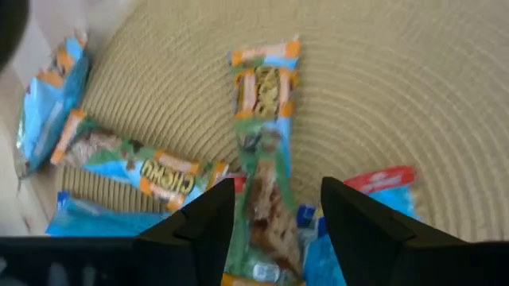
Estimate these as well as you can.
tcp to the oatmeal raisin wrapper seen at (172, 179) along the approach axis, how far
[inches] 1.5 inches ahead.
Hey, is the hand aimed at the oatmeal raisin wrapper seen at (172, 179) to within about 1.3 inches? No
